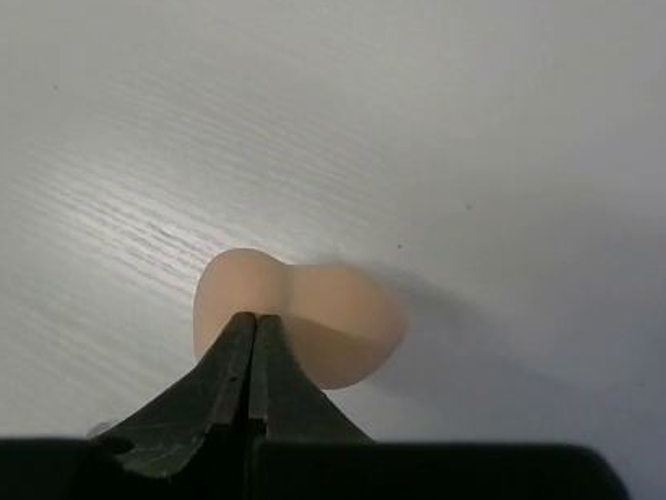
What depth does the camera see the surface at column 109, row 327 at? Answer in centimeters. Its depth is about 24cm.
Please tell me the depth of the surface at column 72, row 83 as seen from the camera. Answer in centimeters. About 25cm from the camera.
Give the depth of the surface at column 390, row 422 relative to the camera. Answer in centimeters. The depth is 23cm.
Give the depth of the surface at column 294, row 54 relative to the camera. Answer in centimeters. Its depth is about 24cm.
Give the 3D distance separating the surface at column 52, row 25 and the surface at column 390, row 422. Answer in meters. The distance is about 0.21m.
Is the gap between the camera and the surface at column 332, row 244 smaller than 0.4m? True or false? true
